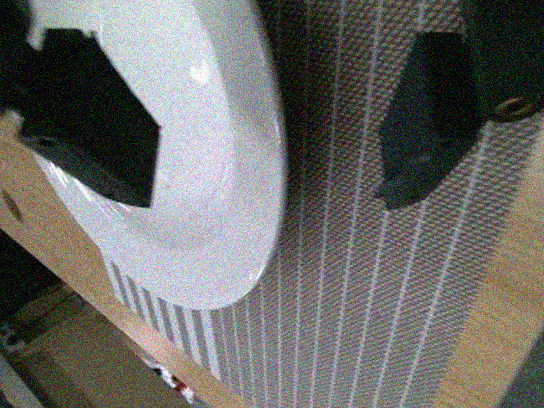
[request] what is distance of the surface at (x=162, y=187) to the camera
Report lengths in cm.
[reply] 21.8 cm.
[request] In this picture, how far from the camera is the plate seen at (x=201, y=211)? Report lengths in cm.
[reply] 19.0 cm.
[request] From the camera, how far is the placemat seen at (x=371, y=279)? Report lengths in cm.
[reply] 15.3 cm.
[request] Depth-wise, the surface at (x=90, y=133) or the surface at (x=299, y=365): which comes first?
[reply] The surface at (x=90, y=133).
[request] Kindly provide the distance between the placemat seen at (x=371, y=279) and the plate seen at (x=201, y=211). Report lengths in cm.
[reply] 9.0 cm.
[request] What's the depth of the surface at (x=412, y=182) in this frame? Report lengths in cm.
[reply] 7.8 cm.
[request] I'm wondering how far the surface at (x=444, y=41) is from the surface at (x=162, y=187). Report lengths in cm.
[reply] 18.1 cm.
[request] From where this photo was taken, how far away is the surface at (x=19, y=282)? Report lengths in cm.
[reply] 145.5 cm.
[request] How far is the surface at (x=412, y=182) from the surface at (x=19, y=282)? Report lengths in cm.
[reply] 171.4 cm.
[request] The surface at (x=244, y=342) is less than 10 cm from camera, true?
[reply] No.
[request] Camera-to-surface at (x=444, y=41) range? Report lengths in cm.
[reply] 6.5 cm.
